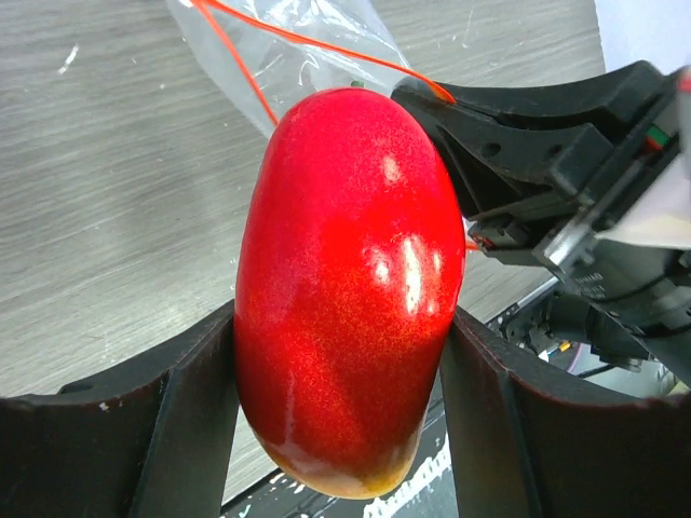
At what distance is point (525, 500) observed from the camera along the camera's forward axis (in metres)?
0.074

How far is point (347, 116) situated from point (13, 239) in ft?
0.942

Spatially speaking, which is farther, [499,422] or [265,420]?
[265,420]

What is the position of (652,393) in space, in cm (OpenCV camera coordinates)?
(55.2, 23.8, 75.2)

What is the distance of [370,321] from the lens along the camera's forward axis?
10.2 centimetres

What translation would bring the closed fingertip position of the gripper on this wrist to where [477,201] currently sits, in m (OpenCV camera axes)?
(0.067, -0.046, 0.058)

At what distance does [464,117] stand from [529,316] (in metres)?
0.435

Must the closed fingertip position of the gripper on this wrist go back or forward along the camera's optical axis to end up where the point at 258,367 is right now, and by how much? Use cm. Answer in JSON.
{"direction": "back", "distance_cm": 4.0}

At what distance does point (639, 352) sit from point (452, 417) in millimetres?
446

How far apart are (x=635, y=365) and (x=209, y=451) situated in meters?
0.519

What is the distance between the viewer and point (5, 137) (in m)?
0.278

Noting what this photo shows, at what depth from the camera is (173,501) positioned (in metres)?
0.084

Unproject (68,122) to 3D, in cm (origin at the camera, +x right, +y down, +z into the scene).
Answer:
(-19.6, -9.8, 29.5)

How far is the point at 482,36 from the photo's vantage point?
1.625 ft

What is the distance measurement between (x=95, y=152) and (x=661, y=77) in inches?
13.05

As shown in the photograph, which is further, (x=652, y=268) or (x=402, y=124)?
(x=652, y=268)

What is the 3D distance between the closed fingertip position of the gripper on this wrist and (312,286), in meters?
0.051

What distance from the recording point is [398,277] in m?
0.102

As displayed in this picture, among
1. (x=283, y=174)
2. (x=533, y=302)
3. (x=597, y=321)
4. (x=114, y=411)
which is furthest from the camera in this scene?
(x=533, y=302)

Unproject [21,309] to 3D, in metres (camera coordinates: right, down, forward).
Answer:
(-0.223, 0.033, 0.287)

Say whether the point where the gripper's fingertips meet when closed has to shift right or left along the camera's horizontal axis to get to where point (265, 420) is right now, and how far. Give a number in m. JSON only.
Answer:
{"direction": "left", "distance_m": 0.019}

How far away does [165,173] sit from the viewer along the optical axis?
1.082 ft

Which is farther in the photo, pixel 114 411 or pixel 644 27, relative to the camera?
pixel 644 27

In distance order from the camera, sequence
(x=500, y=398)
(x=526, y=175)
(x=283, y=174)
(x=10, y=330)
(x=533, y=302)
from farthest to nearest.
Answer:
1. (x=533, y=302)
2. (x=10, y=330)
3. (x=526, y=175)
4. (x=283, y=174)
5. (x=500, y=398)

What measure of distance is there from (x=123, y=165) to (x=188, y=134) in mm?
55

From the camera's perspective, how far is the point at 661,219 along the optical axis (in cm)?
12.6

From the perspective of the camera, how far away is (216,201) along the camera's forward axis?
351 millimetres
